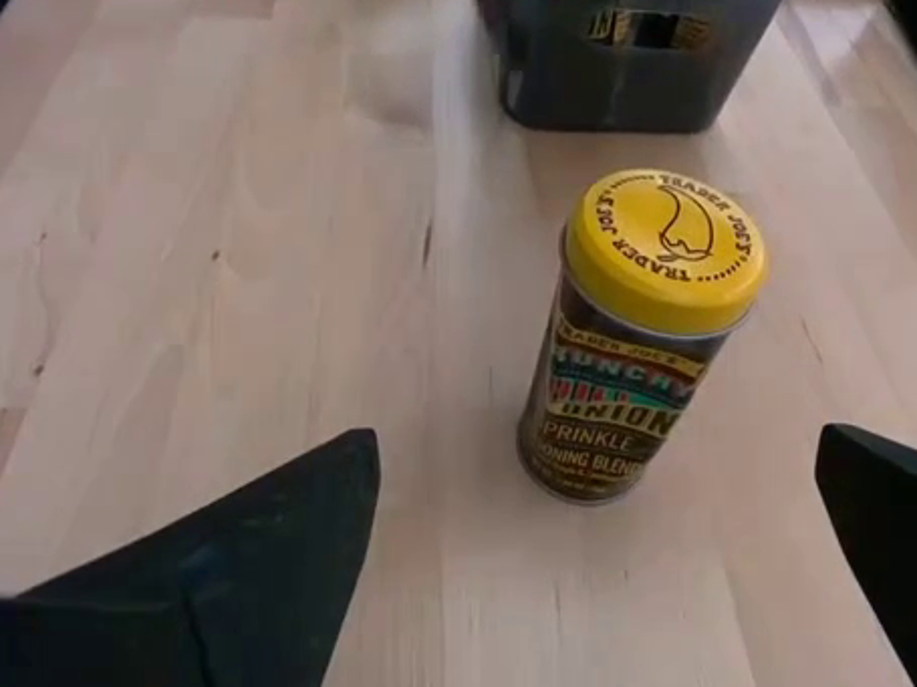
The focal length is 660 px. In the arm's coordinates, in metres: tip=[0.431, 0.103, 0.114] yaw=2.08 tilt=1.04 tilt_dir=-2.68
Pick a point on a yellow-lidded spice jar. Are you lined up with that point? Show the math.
Yellow-lidded spice jar: pixel (664, 272)
Spot straight below the gripper: (527, 647)
Gap right in the picture ≈ 0.020 m
Gap up in the picture ≈ 0.050 m
Picture right, in the arm's axes = (cos(yaw), sin(yaw)) = (cos(2.08), sin(2.08)) = (-0.487, 0.873)
Picture up, in the arm's axes = (-sin(yaw), cos(yaw)) = (-0.873, -0.487)
Move = gap right * picture right + gap up * picture up = 0.020 * (-0.487, 0.873) + 0.050 * (-0.873, -0.487) = (-0.053, -0.007) m
New position = tip + move = (0.431, 0.103) + (-0.053, -0.007) = (0.378, 0.096) m
Distance to move = sqrt((-0.053)^2 + (-0.007)^2) = 0.053 m
Lined up (within 0.02 m)? 0.053 >= 0.02, so no
